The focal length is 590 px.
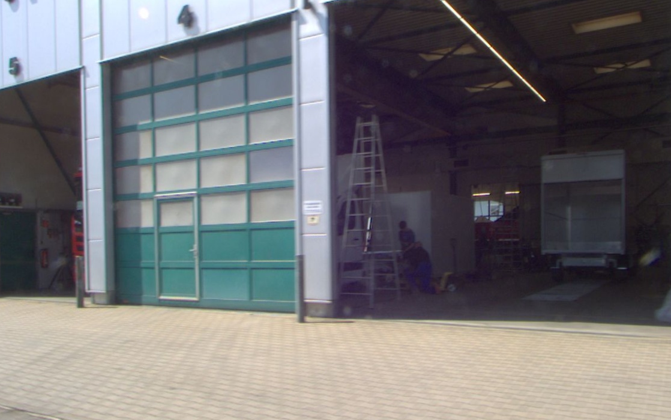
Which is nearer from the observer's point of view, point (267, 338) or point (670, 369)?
point (670, 369)

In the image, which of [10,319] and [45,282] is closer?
[10,319]

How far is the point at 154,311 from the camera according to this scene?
1056 centimetres

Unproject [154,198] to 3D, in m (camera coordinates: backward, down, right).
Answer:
(-11.54, -0.21, -3.54)

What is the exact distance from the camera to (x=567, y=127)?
91.4ft

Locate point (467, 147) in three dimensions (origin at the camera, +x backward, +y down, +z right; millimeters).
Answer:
(-30066, -2982, 6628)

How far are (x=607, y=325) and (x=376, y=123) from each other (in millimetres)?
5234

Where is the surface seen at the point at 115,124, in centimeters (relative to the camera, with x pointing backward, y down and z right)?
(-1223, -168, -453)

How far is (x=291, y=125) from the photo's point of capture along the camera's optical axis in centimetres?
996

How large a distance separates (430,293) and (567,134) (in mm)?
17920

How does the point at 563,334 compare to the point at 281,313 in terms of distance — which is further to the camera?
the point at 281,313

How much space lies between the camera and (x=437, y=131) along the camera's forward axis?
104 feet

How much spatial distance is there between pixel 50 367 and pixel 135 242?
5502mm

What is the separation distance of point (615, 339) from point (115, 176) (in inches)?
381

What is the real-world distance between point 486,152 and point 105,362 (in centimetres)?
2613

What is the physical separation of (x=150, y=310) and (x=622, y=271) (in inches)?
491

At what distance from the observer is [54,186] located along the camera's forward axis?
702 inches

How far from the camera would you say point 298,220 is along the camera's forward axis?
9.48m

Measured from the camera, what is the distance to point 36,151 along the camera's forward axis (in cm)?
1742

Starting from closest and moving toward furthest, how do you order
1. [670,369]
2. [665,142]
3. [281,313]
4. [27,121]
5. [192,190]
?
[670,369]
[281,313]
[192,190]
[27,121]
[665,142]

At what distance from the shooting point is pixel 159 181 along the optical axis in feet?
37.8

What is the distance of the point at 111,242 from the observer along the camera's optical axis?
1201 centimetres

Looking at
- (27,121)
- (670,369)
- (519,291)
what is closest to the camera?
(670,369)
